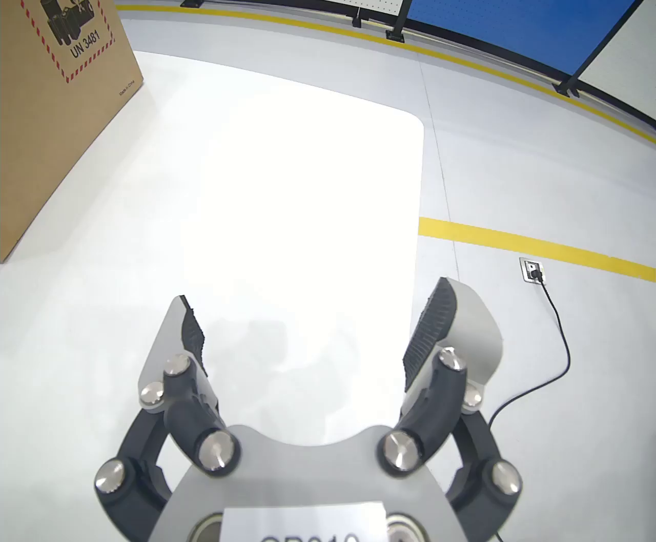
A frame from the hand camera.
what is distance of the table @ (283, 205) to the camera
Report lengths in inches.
11.1 in.

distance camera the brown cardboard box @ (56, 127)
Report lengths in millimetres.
236 mm.

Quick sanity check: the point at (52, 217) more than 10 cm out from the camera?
Yes.

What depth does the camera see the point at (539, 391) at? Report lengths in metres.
0.814 m.

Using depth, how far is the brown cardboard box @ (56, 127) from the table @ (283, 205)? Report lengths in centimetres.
25.0 cm.

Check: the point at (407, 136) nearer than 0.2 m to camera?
No.

